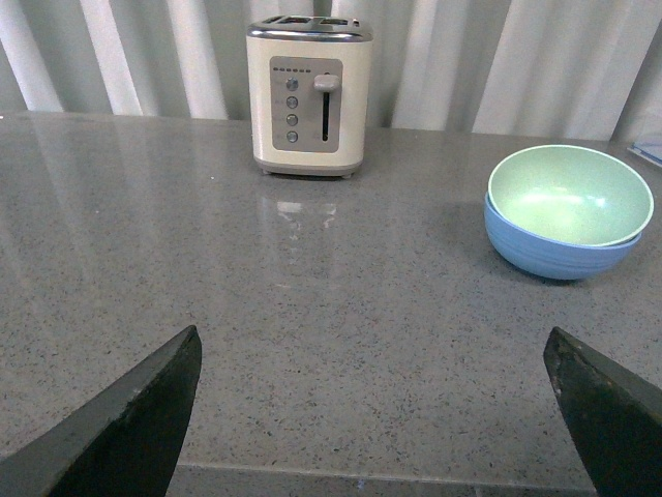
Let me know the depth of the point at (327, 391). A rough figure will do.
Depth: 26 cm.
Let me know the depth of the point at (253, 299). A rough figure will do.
Depth: 34 cm.
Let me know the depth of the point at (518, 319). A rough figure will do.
Depth: 33 cm.
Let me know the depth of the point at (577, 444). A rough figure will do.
Depth: 9 cm.
